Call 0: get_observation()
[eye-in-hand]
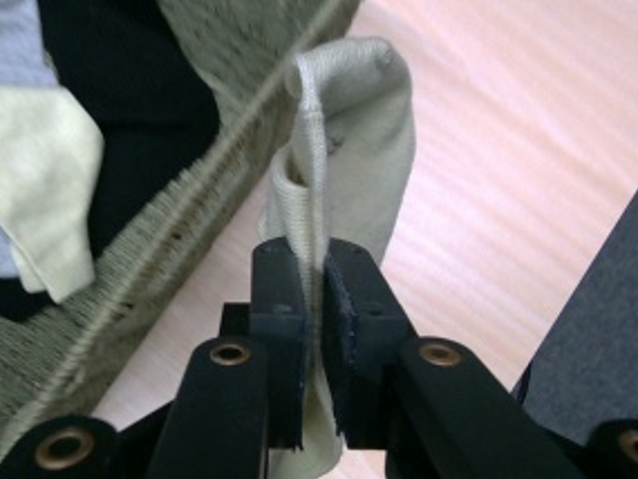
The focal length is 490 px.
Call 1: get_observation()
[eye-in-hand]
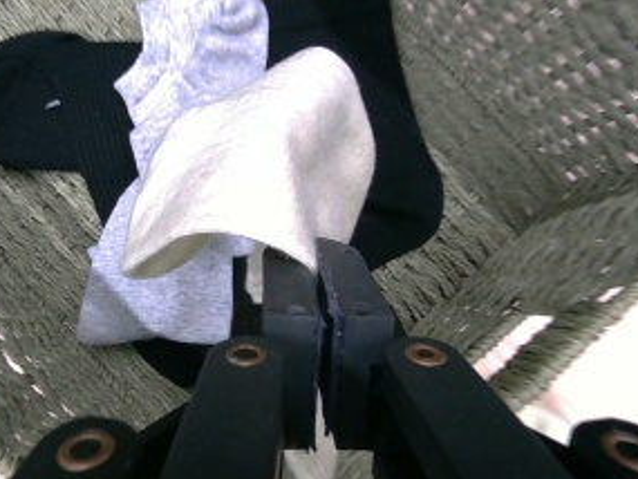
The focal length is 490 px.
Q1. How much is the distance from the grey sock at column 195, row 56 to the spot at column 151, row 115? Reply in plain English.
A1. They're about 3.7cm apart.

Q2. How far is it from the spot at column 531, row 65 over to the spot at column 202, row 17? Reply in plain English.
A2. My estimate is 15.5cm.

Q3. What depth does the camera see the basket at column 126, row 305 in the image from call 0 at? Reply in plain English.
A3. It's 17.7cm away.

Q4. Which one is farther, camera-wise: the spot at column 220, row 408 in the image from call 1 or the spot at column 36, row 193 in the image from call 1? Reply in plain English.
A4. Looks like the spot at column 36, row 193 in the image from call 1.

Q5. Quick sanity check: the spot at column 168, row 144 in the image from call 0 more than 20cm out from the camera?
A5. Yes.

